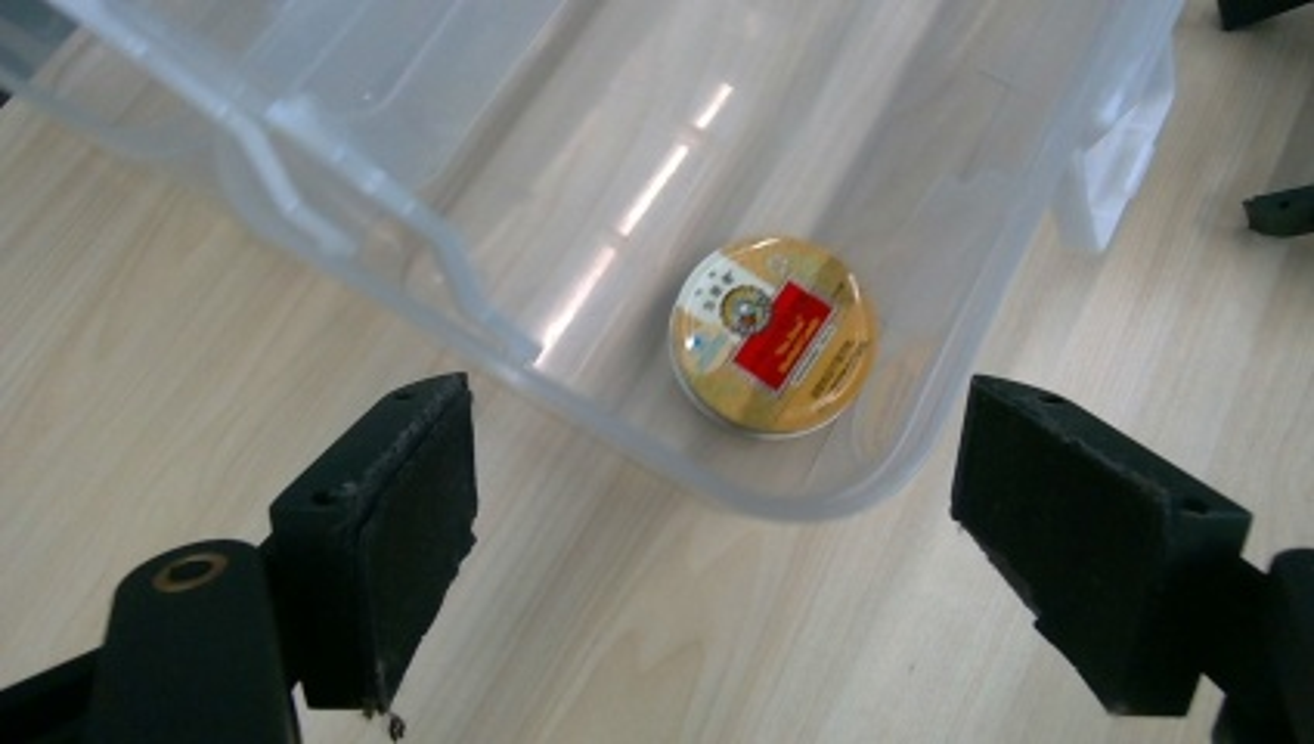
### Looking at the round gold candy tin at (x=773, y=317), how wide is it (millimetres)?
68 mm

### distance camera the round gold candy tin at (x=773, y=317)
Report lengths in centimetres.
23.1 cm

